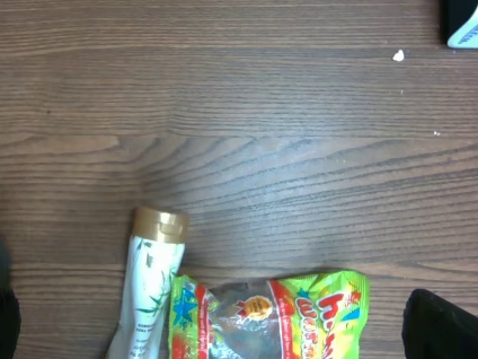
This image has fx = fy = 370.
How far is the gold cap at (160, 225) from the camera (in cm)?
31.4
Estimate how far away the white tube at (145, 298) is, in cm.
32.1
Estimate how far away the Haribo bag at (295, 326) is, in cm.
32.8
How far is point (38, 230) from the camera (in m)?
0.348
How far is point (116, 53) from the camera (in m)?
0.360
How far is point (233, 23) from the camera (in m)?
0.364
